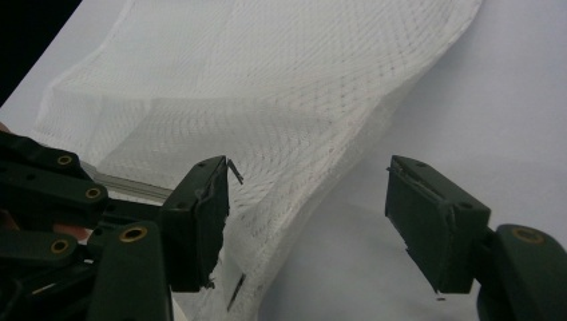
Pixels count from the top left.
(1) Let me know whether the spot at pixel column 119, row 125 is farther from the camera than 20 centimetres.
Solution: yes
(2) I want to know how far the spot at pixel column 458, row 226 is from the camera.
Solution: 6.7 centimetres
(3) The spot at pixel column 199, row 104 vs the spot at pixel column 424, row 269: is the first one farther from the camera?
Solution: yes
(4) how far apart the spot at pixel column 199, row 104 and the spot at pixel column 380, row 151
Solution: 14.0 centimetres
